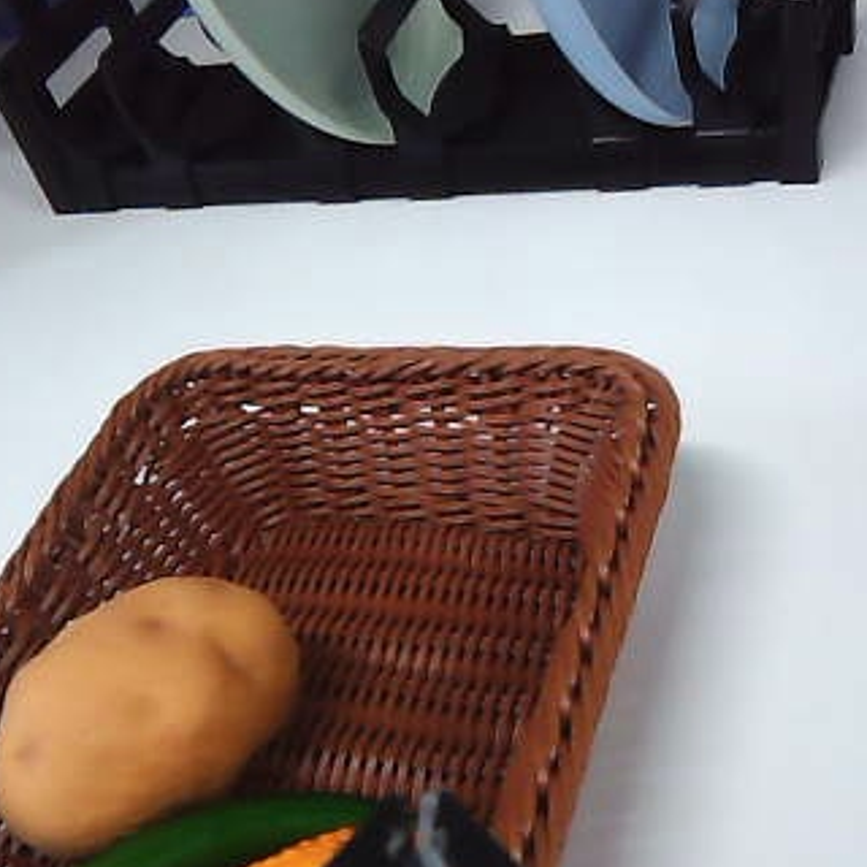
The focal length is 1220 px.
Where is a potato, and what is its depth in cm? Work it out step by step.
Pixel: (136, 716)
Opposite edges: (90, 612), (184, 801)
Size in the image = √((184 − 90)² + (801 − 612)²) = 211 px
Real size ≈ 6.2 cm
Depth = focal length × real size ÷ size in the image = 1220 × 6.2 ÷ 211 = 35.8 cm
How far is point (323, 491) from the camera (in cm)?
44.8
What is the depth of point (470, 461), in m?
0.417
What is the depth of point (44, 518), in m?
0.405
